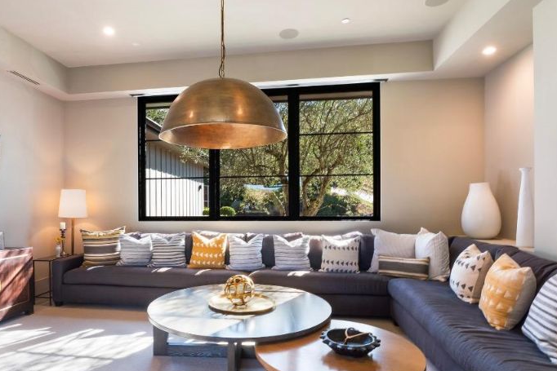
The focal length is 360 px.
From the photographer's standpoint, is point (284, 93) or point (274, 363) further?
point (284, 93)

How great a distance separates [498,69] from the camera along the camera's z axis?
171 inches

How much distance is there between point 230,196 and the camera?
4941 millimetres

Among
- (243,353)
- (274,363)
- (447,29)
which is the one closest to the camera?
(274,363)

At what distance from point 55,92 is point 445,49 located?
4648 mm

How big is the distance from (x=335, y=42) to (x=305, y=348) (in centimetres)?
350

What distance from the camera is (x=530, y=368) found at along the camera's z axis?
177 centimetres

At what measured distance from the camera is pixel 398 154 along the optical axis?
4.74 meters

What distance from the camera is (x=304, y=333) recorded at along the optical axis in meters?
2.13

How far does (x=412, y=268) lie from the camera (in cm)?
377

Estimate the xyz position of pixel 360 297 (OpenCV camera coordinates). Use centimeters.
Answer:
(80, 117, 377)

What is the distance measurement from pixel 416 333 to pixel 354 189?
2.21 m

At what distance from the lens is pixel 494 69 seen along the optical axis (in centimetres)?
442

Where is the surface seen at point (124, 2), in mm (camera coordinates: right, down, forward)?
(-1415, -1641, 3212)

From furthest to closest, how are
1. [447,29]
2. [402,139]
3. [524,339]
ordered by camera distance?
[402,139]
[447,29]
[524,339]

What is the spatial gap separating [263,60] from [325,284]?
2.76m

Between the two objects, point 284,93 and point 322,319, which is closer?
point 322,319

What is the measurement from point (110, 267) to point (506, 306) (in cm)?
372

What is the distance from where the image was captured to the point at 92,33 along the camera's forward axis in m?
3.74

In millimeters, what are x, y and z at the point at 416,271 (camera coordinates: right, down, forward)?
(1330, 886, 3759)

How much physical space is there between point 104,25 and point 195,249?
2627 millimetres

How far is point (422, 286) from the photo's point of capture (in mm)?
3369

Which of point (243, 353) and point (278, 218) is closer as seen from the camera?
point (243, 353)
